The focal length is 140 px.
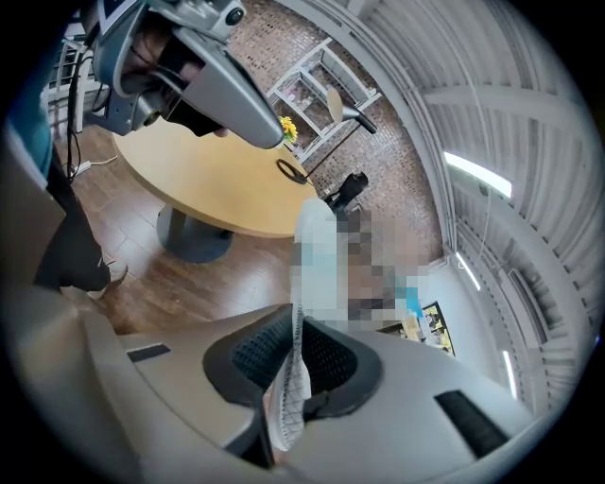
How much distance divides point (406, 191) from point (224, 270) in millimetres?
3782

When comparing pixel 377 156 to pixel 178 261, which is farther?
pixel 377 156

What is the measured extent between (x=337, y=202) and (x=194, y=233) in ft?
6.810

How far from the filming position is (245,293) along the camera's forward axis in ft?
3.193

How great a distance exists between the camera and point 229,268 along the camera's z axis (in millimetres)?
983

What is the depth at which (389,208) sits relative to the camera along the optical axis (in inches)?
123.50

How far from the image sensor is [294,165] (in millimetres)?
872

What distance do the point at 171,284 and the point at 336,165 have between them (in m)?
3.003

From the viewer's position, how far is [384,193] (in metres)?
2.899

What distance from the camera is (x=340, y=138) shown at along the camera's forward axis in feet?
7.430

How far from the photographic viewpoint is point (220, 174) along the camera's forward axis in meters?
0.344

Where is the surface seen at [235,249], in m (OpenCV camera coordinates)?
(-0.531, 0.095, 1.117)

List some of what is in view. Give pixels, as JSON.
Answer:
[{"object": "slipper", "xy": [292, 382]}]

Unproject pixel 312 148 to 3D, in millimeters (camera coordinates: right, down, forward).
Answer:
(184, -1319, 1911)

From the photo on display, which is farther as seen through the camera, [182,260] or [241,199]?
[182,260]

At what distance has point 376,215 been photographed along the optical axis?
3301 millimetres

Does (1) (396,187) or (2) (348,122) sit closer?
(2) (348,122)

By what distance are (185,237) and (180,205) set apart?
32.17 inches
